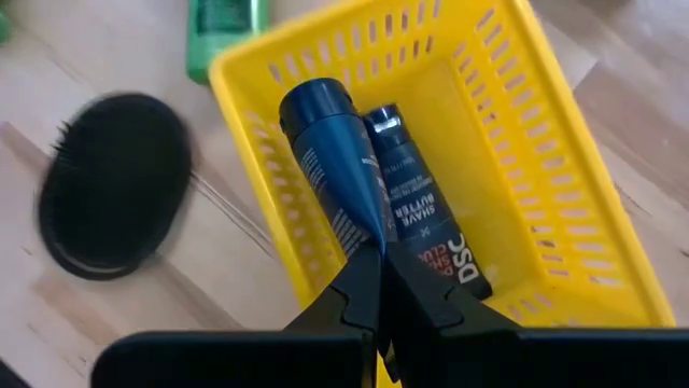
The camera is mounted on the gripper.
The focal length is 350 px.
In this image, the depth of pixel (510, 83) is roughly 0.139 m.
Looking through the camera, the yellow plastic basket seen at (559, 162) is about 0.131 m away.
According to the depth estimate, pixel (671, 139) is 0.176 m from the camera.
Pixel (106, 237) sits 0.174 m from the camera.
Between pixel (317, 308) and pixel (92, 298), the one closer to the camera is pixel (317, 308).
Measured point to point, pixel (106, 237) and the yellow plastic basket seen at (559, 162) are 0.209 m apart.
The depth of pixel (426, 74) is 0.175 m.
